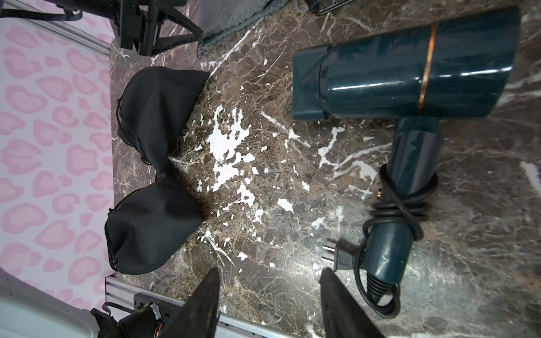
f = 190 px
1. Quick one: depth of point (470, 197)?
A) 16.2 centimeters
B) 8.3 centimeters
A
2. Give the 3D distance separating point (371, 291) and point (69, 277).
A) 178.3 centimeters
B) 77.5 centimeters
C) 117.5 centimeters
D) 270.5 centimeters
B
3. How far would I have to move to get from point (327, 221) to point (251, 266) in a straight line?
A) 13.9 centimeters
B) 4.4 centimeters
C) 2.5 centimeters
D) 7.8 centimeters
A
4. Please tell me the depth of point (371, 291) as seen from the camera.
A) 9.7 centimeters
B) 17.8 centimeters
B
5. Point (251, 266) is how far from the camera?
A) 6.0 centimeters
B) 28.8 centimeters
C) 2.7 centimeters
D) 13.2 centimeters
B
